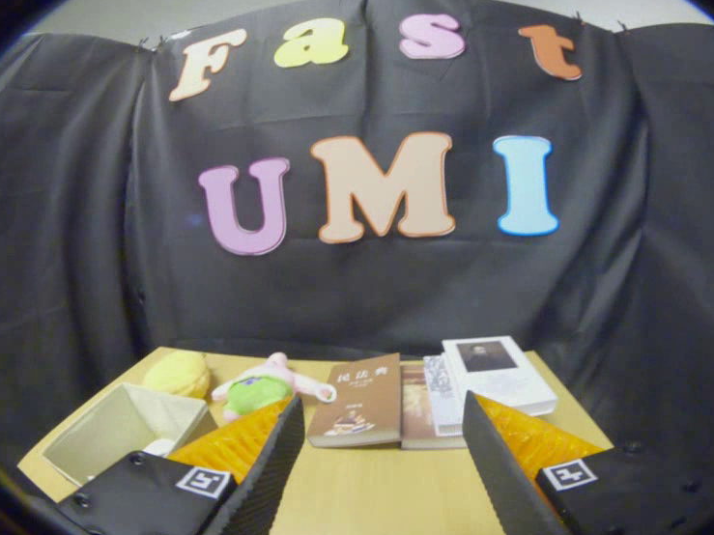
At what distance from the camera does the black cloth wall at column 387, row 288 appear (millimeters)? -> 911 mm
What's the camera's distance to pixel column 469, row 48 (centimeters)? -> 68.5 cm
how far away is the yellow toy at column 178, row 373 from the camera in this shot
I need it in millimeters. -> 609 mm
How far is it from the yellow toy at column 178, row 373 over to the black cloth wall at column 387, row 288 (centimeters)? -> 62.3 cm
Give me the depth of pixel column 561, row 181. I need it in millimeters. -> 727 mm
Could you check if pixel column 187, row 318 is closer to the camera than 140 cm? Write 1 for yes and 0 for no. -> 1
